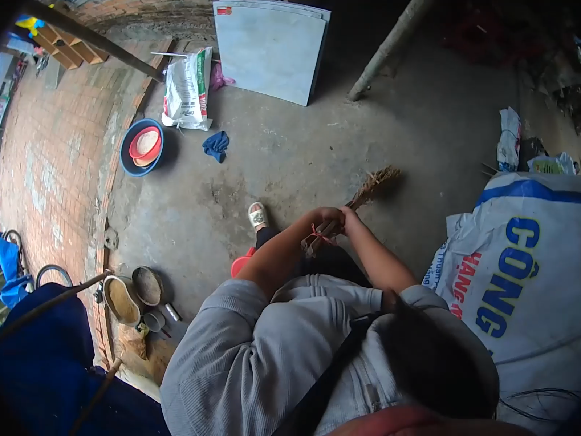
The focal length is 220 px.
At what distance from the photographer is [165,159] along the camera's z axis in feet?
4.31

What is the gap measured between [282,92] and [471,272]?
1625mm

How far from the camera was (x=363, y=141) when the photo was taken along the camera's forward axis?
48.59 inches

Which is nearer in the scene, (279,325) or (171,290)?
(279,325)

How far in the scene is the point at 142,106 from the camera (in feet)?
4.22

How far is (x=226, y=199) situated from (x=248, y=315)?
3.833 ft

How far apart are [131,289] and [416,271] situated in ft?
6.82

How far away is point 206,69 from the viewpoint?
3.760ft

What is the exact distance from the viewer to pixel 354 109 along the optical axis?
3.938 feet

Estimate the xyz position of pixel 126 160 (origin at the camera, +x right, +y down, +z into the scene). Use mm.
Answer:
(-1185, -405, 1256)

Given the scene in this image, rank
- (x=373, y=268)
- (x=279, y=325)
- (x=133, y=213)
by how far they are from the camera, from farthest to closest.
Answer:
(x=133, y=213) → (x=373, y=268) → (x=279, y=325)

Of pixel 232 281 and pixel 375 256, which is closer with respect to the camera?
pixel 232 281

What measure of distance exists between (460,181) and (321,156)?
39.02 inches

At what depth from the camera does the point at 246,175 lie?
1344 millimetres

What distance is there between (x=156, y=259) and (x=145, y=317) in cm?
52.0

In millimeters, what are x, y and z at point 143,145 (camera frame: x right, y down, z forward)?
(-1033, -506, 1264)

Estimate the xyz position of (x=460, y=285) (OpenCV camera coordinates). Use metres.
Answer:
(1.100, 0.445, 1.092)

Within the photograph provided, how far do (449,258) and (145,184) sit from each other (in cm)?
214.3

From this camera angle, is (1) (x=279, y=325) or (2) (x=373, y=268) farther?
(2) (x=373, y=268)

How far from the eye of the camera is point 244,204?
1363 mm

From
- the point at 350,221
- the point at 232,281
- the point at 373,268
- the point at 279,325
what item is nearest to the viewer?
the point at 279,325

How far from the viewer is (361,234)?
0.52 metres

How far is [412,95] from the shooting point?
1047 millimetres
